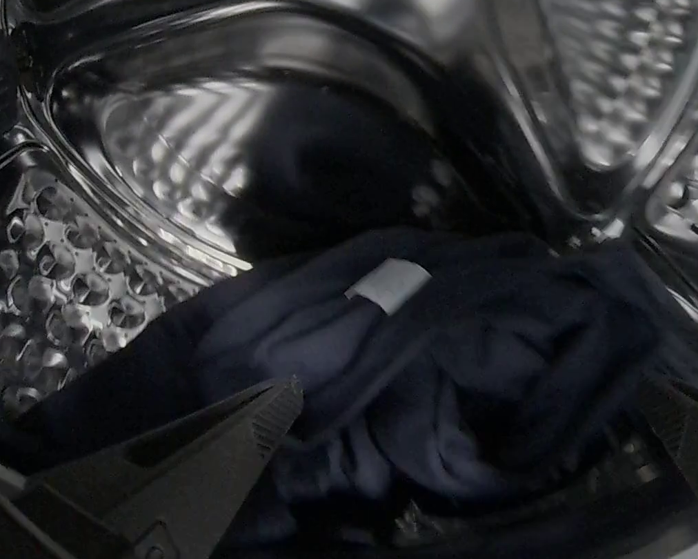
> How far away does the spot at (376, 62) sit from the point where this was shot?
17.0 centimeters
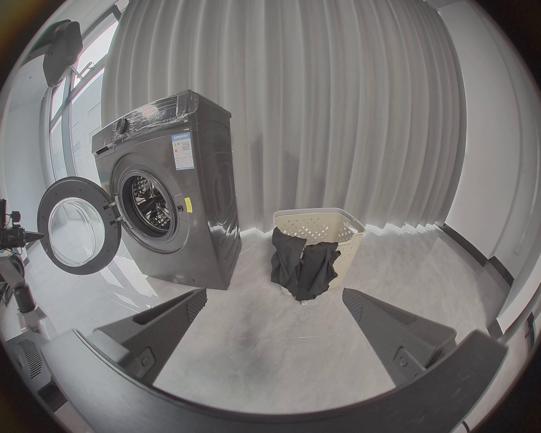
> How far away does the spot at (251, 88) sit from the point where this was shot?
72.8 centimeters
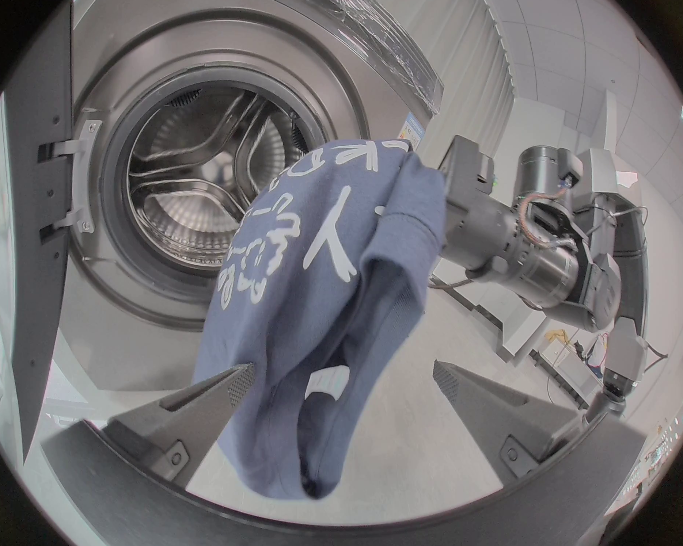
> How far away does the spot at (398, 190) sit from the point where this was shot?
9.1 centimeters
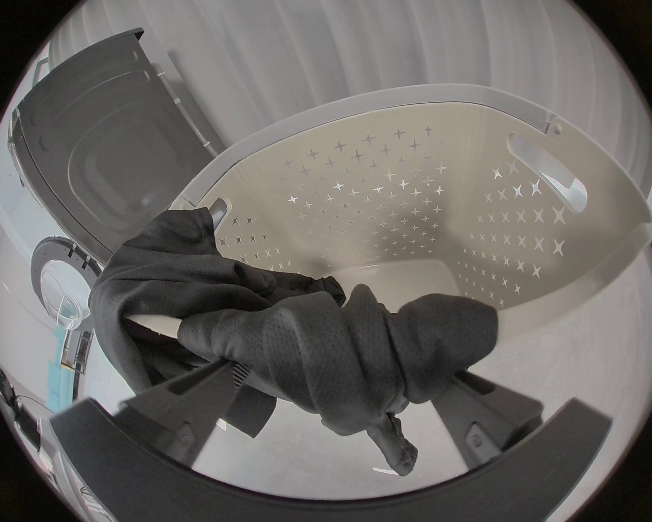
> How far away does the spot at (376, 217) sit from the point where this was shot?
31.0 centimeters
